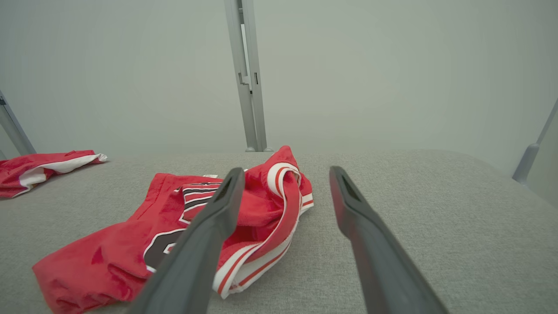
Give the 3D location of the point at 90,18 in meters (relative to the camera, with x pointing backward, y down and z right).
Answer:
(-0.648, -0.437, -0.597)

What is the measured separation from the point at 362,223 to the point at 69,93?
1.105m

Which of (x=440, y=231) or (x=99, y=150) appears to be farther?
(x=99, y=150)

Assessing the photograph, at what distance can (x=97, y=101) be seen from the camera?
0.781 m

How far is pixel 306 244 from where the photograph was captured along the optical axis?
0.242 m

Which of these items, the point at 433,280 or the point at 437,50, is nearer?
the point at 433,280

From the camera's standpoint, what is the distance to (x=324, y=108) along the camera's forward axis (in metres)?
0.708

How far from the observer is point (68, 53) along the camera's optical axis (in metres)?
0.705

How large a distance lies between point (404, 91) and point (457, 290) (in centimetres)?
61.5

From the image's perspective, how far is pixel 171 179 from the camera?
0.337 m

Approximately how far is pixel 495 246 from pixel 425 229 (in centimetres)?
7.2

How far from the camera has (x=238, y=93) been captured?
2.365 feet

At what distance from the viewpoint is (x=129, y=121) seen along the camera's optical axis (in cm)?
80.6

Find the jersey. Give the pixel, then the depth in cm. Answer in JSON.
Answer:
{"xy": [122, 253], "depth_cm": 20.1}

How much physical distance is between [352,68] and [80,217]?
0.708 m

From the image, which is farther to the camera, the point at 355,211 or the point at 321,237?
the point at 321,237

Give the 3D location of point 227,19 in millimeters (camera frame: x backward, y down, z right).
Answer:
(-621, -398, -150)

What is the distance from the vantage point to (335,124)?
72.9cm
